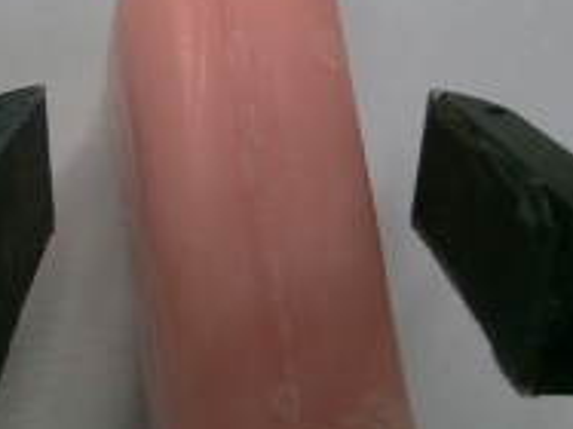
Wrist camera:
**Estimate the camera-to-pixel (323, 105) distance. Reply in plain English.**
Its depth is about 8.4cm.

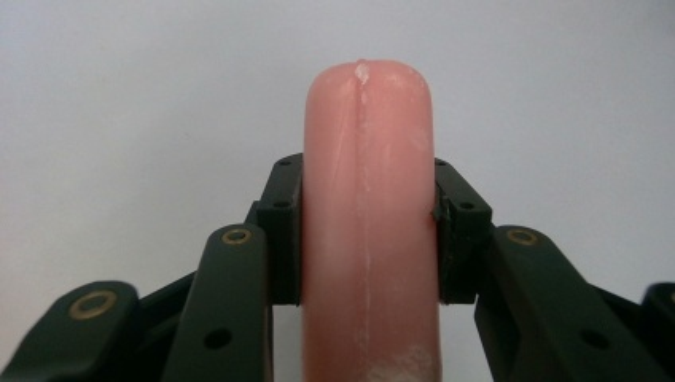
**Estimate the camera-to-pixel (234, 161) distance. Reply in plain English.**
Its depth is about 16.6cm.

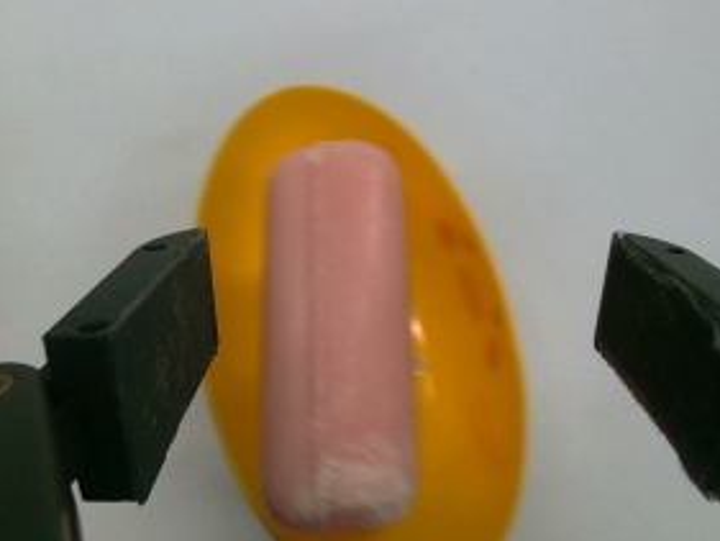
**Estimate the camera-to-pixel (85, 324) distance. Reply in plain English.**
Its depth is about 7.1cm.

